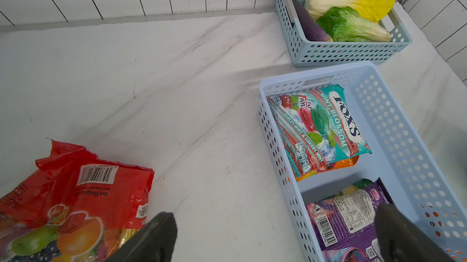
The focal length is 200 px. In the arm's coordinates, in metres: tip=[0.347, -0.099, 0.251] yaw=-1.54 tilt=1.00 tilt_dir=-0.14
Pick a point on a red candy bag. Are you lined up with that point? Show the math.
Red candy bag: pixel (45, 234)
Where the gripper would land if lowered vertically: (224, 223)
Error right in the picture ≈ -0.180 m
Error up in the picture ≈ -0.008 m
Picture right, in the arm's axes = (cos(yaw), sin(yaw)) = (cos(-1.54), sin(-1.54)) = (0.031, -1.000)
Picture up, in the arm's axes = (-sin(yaw), cos(yaw)) = (1.000, 0.031)
Move = error right * picture right + error up * picture up = -0.180 * (0.031, -1.000) + (-0.008) * (1.000, 0.031) = (-0.014, 0.180) m
New position = tip + move = (0.347, -0.099) + (-0.014, 0.180) = (0.333, 0.081) m
Distance to move = sqrt((-0.014)^2 + 0.180^2) = 0.181 m
Lined up (within 0.02 m)? 0.181 >= 0.02, so no
